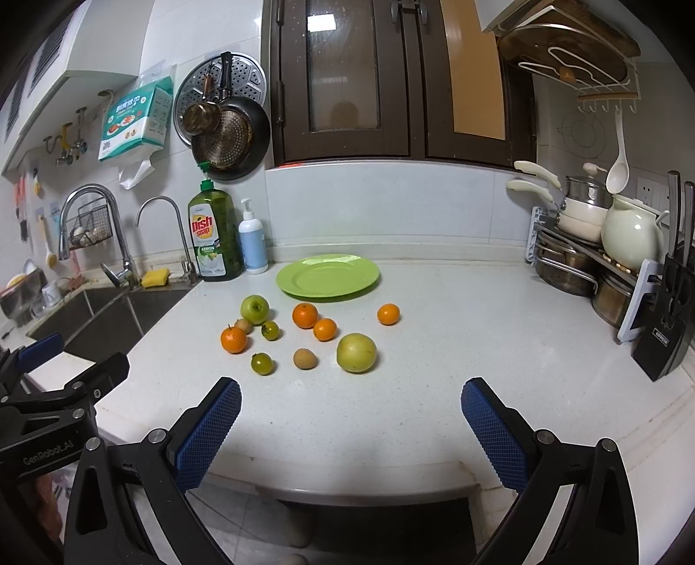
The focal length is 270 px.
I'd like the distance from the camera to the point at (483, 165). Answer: approx. 0.608 metres
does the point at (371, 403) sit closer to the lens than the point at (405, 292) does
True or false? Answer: true
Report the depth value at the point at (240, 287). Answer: approx. 0.569 metres
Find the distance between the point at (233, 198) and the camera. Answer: approx. 0.630 metres
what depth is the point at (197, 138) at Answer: approx. 0.504 metres
